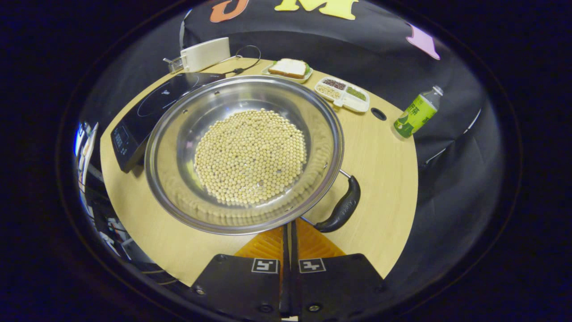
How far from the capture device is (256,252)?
0.266ft

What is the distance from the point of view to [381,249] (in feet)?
0.540

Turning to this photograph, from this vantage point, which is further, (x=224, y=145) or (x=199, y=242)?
(x=224, y=145)

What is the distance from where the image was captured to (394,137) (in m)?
0.297

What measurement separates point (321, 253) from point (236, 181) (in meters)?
0.152

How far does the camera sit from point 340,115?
309 mm

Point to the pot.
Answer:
(243,152)

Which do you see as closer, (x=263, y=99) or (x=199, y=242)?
(x=199, y=242)

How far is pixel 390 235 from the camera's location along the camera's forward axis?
178 mm

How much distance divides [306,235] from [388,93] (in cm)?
69.7

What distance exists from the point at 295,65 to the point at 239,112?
0.301m

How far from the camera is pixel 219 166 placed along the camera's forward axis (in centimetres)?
19.8

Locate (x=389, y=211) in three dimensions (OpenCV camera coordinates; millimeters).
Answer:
(187, 97, 201)

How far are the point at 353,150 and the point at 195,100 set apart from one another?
1.022 feet

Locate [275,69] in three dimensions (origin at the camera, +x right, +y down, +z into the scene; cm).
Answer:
(-3.4, -31.4, 33.3)

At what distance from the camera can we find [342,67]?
44.7cm

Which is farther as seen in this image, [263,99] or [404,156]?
[404,156]

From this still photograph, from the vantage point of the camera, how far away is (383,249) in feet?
0.541
